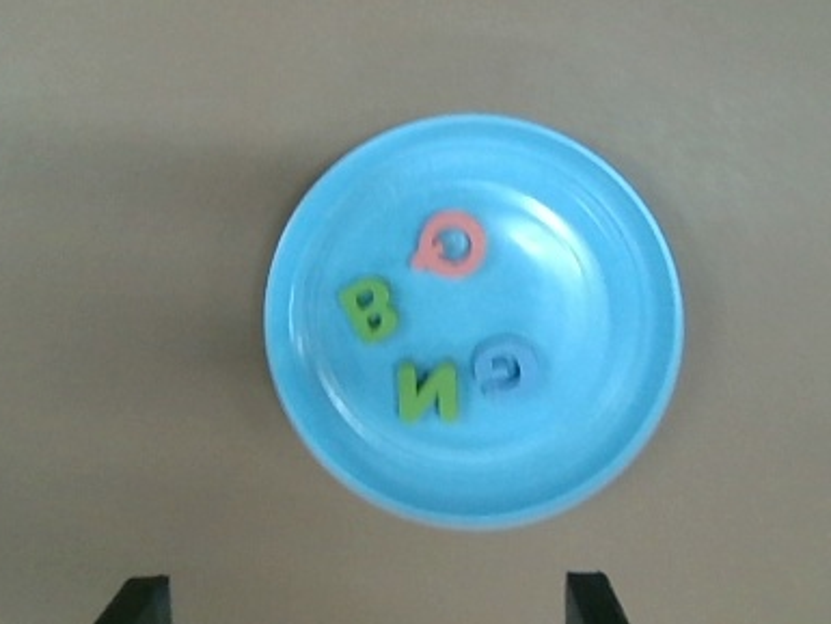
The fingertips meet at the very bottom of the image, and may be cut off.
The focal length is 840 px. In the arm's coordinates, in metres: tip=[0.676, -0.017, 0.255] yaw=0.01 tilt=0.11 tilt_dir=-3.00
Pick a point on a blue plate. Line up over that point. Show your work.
Blue plate: pixel (475, 316)
Spot straight below the gripper: (450, 349)
Gap right in the image ≈ 0.012 m
Gap up in the image ≈ 0.017 m
Image right, in the arm's axes = (cos(yaw), sin(yaw)) = (cos(0.01), sin(0.01)) = (1.000, 0.010)
Image up, in the arm's axes = (-sin(yaw), cos(yaw)) = (-0.010, 1.000)
Move = gap right · image right + gap up · image up = 0.012 · (1.000, 0.010) + 0.017 · (-0.010, 1.000) = (0.012, 0.017) m
Goal = tip + move = (0.676, -0.017) + (0.012, 0.017) = (0.688, 0.000) m
Distance to move = √(0.012² + 0.017²) = 0.021 m
Lined up before the move (within 0.02 m)? 0.021 ≥ 0.02, so no
